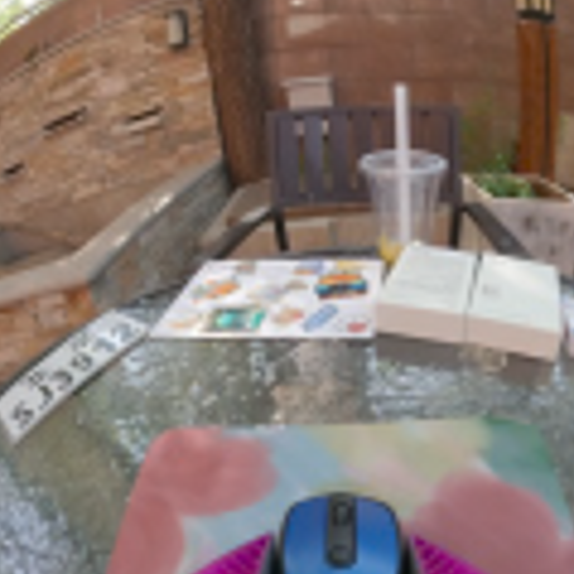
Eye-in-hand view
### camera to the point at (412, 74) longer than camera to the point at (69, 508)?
yes

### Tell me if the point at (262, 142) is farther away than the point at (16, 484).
yes

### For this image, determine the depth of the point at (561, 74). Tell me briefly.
The point at (561, 74) sits about 2.46 m away.

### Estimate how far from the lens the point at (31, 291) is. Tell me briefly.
The depth is 1.46 m.

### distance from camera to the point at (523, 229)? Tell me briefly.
Close to 1.37 m.

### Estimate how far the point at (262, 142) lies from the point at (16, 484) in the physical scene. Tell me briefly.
Close to 2.97 m.

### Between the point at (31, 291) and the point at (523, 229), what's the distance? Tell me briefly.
Roughly 1.88 m.

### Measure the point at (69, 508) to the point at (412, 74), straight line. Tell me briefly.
About 3.24 m, straight-line.

